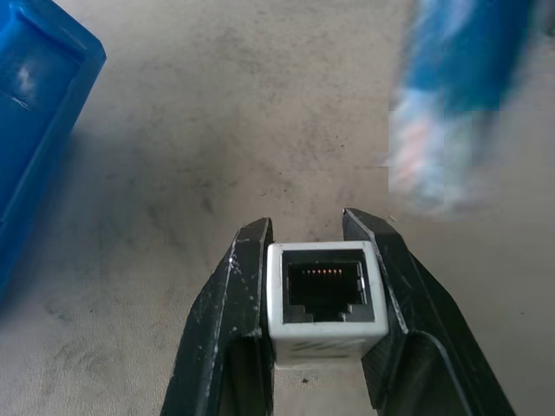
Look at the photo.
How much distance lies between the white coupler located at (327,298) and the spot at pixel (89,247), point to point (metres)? 0.08
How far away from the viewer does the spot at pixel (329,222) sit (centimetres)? 12
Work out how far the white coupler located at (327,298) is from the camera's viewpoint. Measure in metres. 0.07
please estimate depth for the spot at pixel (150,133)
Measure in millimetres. 142
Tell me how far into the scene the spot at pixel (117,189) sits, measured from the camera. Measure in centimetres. 12
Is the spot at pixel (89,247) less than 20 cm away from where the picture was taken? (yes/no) Yes.
